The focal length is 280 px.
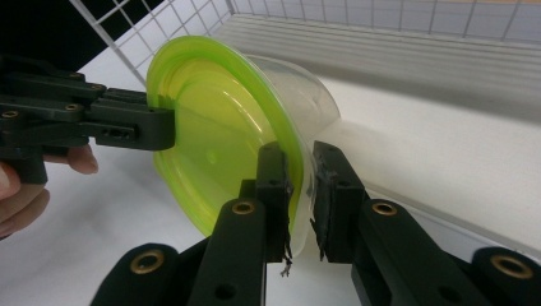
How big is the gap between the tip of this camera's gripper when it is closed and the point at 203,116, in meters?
0.057

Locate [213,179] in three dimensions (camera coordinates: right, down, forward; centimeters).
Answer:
(-3.2, 1.5, 16.0)

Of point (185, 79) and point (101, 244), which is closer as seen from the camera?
point (185, 79)

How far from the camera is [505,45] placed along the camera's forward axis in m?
0.209

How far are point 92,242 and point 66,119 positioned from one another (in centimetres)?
13.8

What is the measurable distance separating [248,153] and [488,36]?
0.223m

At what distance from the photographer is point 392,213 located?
67mm

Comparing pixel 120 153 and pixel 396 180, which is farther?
pixel 120 153

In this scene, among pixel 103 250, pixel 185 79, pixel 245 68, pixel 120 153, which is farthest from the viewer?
pixel 120 153

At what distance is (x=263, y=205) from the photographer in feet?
0.233

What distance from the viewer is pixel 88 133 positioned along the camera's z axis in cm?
14.4

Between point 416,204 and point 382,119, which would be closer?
point 416,204

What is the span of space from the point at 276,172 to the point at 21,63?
0.182 metres

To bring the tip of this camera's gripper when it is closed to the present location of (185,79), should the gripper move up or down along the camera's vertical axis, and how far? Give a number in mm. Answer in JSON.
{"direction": "up", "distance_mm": 44}

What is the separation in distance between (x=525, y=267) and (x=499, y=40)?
23.2 centimetres

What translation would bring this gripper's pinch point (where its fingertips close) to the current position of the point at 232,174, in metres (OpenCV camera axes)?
(-0.028, 0.005, 0.032)

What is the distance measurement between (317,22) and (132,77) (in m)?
0.250

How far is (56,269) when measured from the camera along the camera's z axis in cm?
22.4

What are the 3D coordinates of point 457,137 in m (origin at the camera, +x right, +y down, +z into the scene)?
(0.121, -0.010, 0.178)

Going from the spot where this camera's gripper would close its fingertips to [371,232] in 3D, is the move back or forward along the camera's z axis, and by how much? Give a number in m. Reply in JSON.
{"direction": "back", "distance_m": 0.050}

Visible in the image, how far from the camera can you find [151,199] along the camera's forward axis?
239 millimetres

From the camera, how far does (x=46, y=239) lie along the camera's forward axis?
24.7 cm

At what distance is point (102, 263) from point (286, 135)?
203mm

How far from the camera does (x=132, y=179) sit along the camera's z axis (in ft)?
0.853

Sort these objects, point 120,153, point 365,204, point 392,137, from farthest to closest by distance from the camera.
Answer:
point 120,153 > point 392,137 > point 365,204

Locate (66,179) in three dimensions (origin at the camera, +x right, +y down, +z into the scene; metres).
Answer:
(-0.211, 0.028, 0.287)

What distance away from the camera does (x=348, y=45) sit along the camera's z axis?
0.260m
